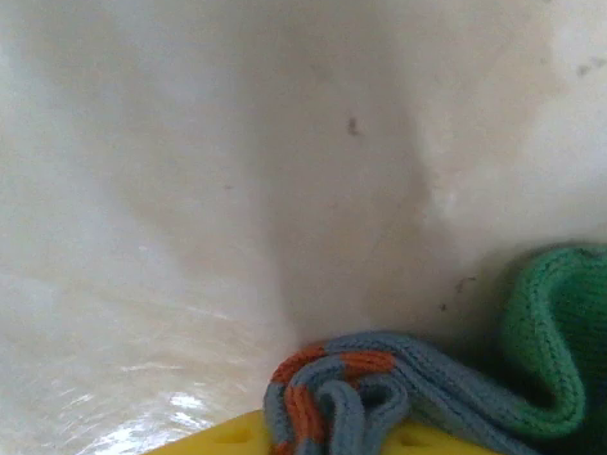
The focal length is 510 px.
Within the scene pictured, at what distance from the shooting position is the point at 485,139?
6.8cm

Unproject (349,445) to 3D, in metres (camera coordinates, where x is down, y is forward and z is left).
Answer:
(0.032, 0.072, -0.007)

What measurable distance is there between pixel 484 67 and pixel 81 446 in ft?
0.313

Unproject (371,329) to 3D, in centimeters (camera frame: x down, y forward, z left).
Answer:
(1.8, 8.7, -1.2)

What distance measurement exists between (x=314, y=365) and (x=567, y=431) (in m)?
0.043

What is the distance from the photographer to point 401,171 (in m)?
0.069

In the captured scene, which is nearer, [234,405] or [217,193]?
[217,193]

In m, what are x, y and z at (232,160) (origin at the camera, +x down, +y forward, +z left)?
(-0.008, 0.064, 0.009)

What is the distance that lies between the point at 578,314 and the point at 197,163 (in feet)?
0.233

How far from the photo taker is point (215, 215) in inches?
2.71

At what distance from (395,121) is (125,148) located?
3.3cm

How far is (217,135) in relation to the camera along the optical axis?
0.062m

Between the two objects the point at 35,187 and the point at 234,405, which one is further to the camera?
the point at 234,405

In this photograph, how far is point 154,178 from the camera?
0.211 feet

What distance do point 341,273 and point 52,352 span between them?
0.155 ft

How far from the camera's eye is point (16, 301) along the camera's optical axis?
0.239 ft

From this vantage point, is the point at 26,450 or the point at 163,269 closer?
the point at 163,269

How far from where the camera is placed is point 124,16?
0.053 metres

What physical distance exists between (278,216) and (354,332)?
0.094ft

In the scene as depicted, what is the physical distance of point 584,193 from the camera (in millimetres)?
76

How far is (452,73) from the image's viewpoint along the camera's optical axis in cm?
6.1
